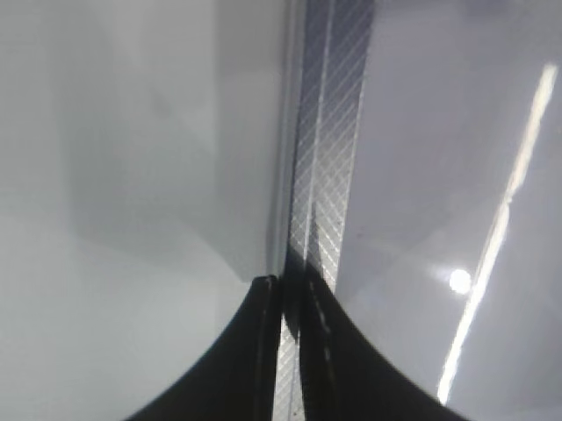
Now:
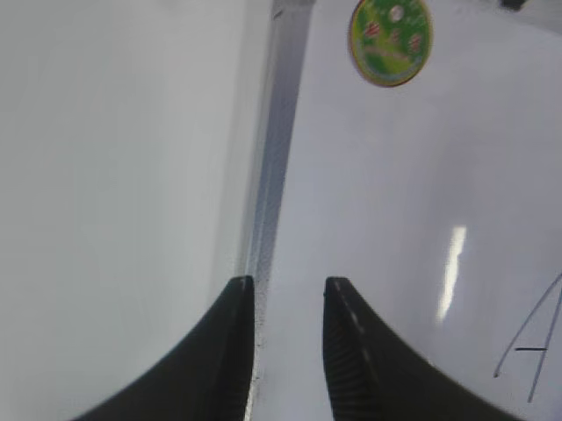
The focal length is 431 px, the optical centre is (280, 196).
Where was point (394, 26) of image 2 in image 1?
out of view
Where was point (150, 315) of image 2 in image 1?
[94, 305]
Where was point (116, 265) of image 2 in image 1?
[3, 233]
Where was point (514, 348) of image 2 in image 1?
out of view
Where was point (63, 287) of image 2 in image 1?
out of view
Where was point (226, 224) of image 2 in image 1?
[203, 145]
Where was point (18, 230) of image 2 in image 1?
out of view
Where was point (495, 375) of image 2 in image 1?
out of view
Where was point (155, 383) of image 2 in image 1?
on the gripper
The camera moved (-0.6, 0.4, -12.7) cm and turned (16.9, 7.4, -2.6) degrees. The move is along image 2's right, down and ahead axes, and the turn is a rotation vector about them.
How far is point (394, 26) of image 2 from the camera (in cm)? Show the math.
In image 1: out of view, so can't triangulate
Depth ≈ 24.3 cm
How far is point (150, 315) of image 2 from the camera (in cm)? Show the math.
In image 1: (94, 305)
Lens distortion: small
Corrected for the turn = (94, 305) rotated by (-16.9, -7.4, 2.6) degrees = (-17, 459)
Parallax in x = -17 - 150 = -167 px
Pixels from centre = -17 - 280 = -297 px
Depth = (focal length * move right - pixels from centre * move ahead) / parallax = (431 * (-0.6) - (-297) * (-12.7)) / (-167) = (-258.6 - 3771.9) / (-167) = -4030.5 / (-167) = 24.1 cm
